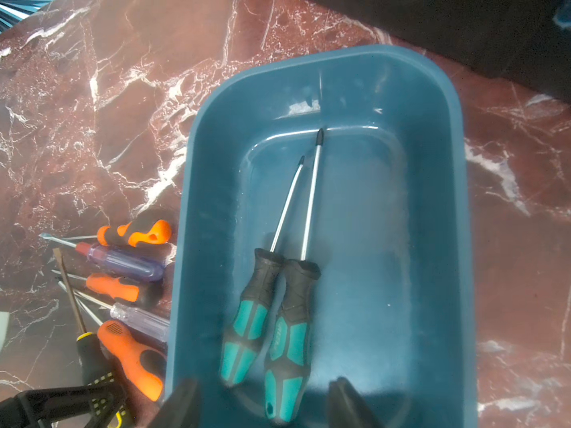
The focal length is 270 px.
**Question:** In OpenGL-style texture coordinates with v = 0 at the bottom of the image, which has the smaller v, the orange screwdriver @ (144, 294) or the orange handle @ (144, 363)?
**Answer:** the orange handle

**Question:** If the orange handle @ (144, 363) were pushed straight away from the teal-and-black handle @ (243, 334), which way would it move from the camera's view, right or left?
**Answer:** left

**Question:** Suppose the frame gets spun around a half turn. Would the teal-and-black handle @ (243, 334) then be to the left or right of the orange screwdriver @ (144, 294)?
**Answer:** left

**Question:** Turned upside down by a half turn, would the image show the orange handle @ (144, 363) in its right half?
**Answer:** yes

